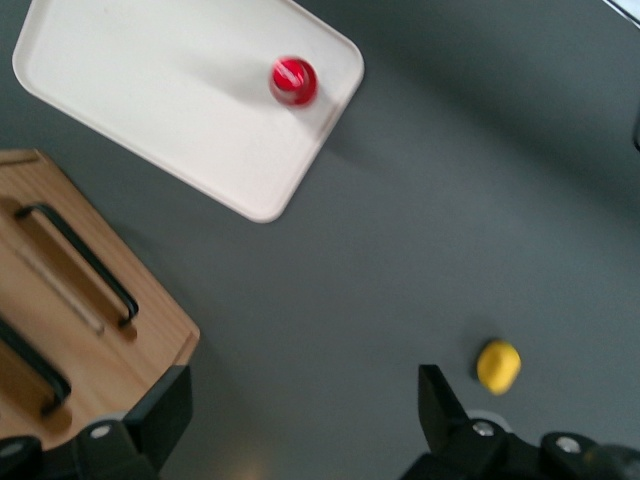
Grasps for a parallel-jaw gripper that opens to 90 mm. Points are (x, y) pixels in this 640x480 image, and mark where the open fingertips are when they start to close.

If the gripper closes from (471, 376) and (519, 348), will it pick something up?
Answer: Yes

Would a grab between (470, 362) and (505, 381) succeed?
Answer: Yes

